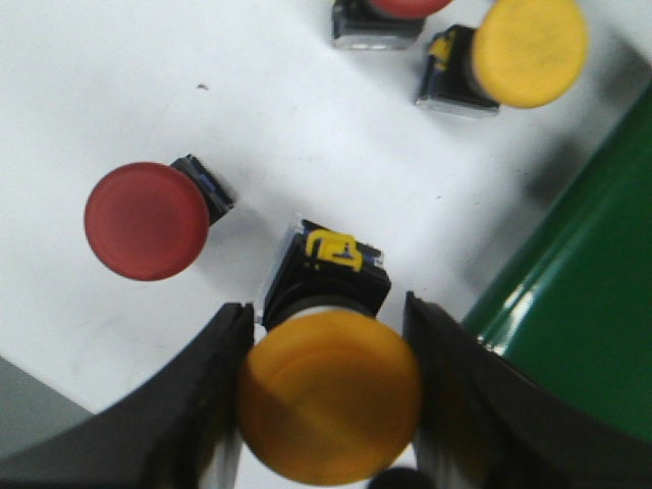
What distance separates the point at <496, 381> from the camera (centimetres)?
Approximately 8.4 centimeters
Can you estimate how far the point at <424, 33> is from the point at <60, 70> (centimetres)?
Approximately 16.4 centimeters
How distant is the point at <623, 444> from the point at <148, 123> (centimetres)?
Approximately 21.5 centimeters
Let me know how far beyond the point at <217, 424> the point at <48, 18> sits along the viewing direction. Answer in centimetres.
Approximately 13.0 centimeters
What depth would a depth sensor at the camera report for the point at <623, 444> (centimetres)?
Approximately 6.4 centimeters
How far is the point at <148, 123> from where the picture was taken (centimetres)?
Approximately 22.8 centimeters
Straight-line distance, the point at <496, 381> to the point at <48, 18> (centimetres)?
Approximately 23.0 centimeters
